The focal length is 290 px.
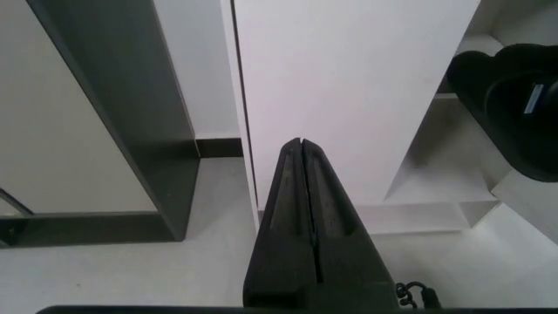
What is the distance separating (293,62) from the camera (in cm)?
28.7

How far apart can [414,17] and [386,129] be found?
0.461 feet

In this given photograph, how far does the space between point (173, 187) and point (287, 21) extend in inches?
15.42

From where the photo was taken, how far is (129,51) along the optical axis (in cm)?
39.2

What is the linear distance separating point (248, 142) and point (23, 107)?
257mm

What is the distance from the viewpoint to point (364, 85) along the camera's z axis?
31.2cm

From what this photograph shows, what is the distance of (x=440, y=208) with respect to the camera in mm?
597

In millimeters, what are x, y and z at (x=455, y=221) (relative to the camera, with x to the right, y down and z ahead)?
(364, 128, 583)

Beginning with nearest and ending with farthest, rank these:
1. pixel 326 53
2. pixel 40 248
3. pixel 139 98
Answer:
1. pixel 326 53
2. pixel 139 98
3. pixel 40 248

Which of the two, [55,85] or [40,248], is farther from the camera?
[40,248]

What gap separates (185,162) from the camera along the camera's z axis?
606 millimetres

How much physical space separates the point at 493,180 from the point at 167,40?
0.63 m

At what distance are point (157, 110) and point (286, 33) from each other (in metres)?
0.30

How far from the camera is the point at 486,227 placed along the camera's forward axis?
60.4cm

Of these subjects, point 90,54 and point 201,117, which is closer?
point 90,54

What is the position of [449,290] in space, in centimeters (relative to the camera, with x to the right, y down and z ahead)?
(32.1, 24.5, 53.1)

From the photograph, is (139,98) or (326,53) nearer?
(326,53)

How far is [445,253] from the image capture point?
1.878ft

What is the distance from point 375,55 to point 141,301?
553mm

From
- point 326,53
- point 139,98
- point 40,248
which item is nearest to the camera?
point 326,53

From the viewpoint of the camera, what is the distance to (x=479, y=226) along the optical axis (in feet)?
1.98

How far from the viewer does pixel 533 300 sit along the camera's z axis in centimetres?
52.1

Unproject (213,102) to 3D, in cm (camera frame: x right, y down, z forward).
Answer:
(-14.0, -12.3, 61.3)
